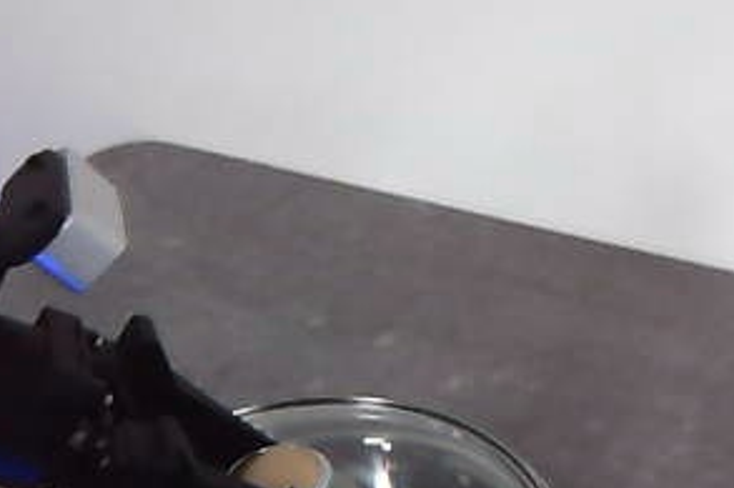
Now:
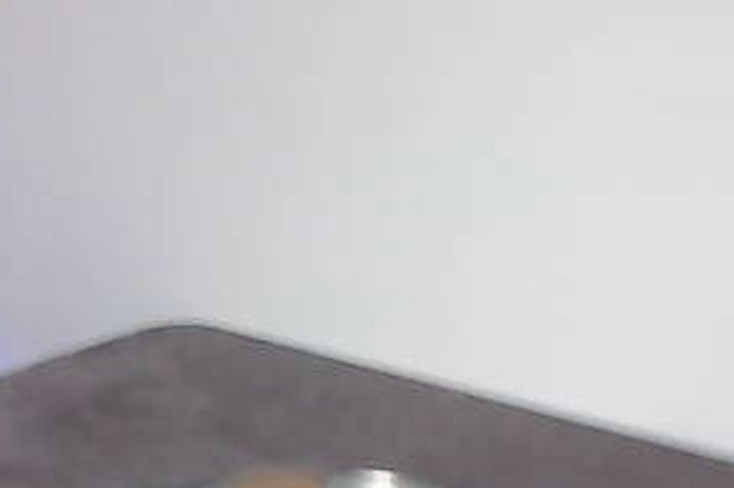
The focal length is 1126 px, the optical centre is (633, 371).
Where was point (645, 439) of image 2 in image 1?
[613, 248]
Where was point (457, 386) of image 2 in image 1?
[423, 199]
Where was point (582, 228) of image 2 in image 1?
[532, 43]
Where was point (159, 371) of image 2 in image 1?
[123, 207]
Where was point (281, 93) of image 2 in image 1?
out of view
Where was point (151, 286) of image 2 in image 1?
[93, 103]
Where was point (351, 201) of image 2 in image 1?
[287, 15]
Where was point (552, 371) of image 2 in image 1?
[516, 183]
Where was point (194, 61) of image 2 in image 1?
out of view
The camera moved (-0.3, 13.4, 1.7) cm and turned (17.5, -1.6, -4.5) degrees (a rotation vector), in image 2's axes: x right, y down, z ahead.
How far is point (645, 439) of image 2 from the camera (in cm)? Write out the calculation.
In image 1: (613, 248)
Lens distortion: small
With the camera's turn undone = (613, 248) rotated by (-17.5, 1.6, 4.5) degrees = (641, 595)
Shift in y = 595 − 439 = 156 px
Pixels from centre = 595 − 371 = 224 px
Depth = (focal length × move down − pixels from centre × move ahead) / shift = (1126 × 13.4 − 224 × 1.7) / 156 = (15088.4 − 380.8) / 156 = 14707.6 / 156 = 94.3 cm
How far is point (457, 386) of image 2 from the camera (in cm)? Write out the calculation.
In image 1: (423, 199)
Lens distortion: small
With the camera's turn undone = (423, 199) rotated by (-17.5, 1.6, 4.5) degrees = (456, 531)
Shift in y = 531 − 386 = 145 px
Pixels from centre = 531 − 371 = 160 px
Depth = (focal length × move down − pixels from centre × move ahead) / shift = (1126 × 13.4 − 160 × 1.7) / 145 = (15088.4 − 272) / 145 = 14816.4 / 145 = 102.2 cm
